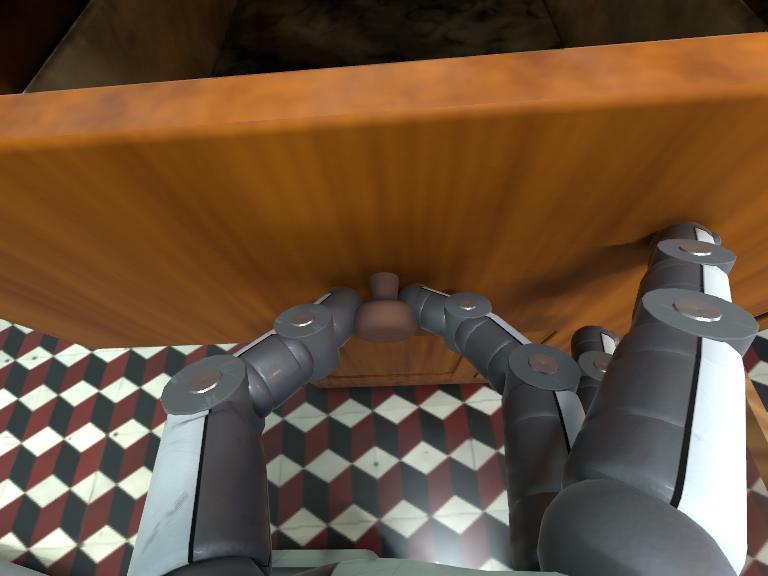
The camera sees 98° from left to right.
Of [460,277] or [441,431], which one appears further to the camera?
[441,431]

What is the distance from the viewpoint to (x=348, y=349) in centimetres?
48.6

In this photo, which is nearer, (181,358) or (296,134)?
(296,134)

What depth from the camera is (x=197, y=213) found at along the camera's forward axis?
9.6 cm

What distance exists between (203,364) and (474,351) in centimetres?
7.9

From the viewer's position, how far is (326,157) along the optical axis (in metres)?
0.079

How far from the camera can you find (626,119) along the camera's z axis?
0.072 meters

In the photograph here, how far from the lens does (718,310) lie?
0.209 ft

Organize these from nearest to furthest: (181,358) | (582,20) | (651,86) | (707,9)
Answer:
(651,86)
(707,9)
(582,20)
(181,358)

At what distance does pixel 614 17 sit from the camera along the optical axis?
22.7cm

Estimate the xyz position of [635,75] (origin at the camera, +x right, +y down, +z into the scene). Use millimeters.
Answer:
(52, -44, 70)

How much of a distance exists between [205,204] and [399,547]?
73.8cm

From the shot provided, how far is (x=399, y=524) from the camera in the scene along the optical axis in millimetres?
639

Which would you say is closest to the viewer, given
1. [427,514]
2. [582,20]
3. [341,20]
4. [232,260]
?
[232,260]

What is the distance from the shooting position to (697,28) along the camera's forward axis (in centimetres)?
16.6

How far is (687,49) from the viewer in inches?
2.84

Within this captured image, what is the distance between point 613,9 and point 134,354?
1.047 m

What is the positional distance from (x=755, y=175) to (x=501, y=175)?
0.067 m

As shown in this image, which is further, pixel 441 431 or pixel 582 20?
pixel 441 431

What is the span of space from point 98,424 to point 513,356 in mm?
1003

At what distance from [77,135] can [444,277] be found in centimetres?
11.4

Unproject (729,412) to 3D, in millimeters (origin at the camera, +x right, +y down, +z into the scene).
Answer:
(49, 18, 47)

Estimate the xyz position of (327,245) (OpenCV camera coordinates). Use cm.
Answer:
(-1.9, -1.4, 11.2)
